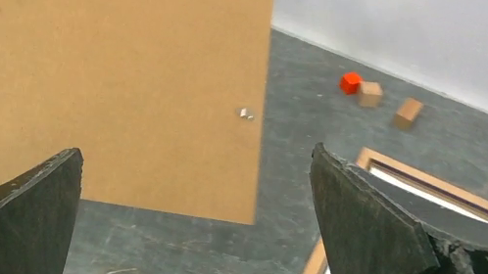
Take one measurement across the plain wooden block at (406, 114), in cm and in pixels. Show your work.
Actual size ≈ 5.1 cm
Opposite edges: (399, 127), (415, 100)
Apparent size = √((415 - 399)² + (127 - 100)²) = 31 px
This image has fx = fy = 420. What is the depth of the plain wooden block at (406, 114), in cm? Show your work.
Distance = focal length × actual size / apparent size = 420 × 5.1 / 31 = 69.1 cm
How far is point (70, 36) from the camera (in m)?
0.327
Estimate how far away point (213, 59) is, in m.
0.380
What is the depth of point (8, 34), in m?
0.306
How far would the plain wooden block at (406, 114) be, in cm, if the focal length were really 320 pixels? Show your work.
Distance = focal length × actual size / apparent size = 320 × 5.1 / 31 = 52.6 cm
